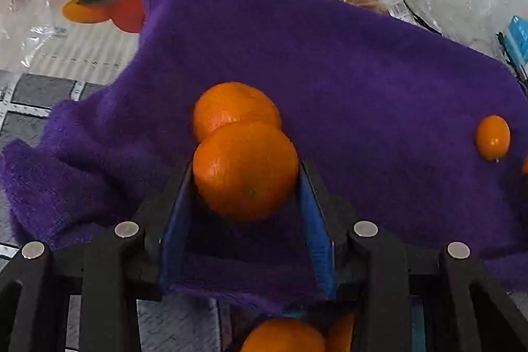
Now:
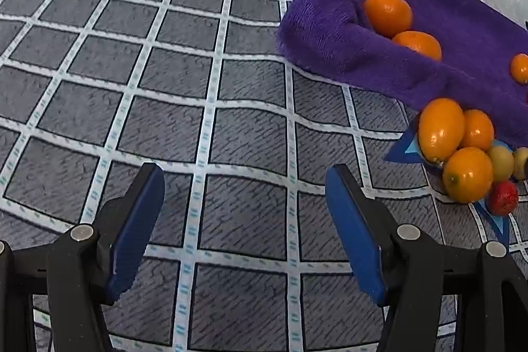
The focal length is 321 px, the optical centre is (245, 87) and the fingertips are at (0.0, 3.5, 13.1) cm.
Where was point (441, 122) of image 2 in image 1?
out of view
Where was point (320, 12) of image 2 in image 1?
[25, 211]
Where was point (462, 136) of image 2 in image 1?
out of view
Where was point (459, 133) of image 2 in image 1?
out of view
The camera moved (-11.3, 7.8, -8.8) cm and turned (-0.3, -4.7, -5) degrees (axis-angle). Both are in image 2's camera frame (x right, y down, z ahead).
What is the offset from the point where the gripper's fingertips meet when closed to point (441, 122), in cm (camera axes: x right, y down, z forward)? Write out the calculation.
Match in image 1: out of view, so can't triangulate
Depth ≈ 16.3 cm
Right of the camera ≈ 11.6 cm
Down from the camera ≈ 2.1 cm
From the fingertips = (right, down, depth) - fingertips = (11.6, 2.1, 16.3) - (0.0, 3.5, 13.1) = (11.6, -1.4, 3.2) cm
Would the fingertips close on that exact spot? no
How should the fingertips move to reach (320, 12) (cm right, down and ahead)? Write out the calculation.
Match in image 1: (25, 211)
Lens distortion: too large to triangulate
Depth ≈ 17.6 cm
Right of the camera ≈ 4.3 cm
Down from the camera ≈ -4.3 cm
From the fingertips = (right, down, depth) - fingertips = (4.3, -4.3, 17.6) - (0.0, 3.5, 13.1) = (4.3, -7.8, 4.5) cm
Would the fingertips close on that exact spot? no
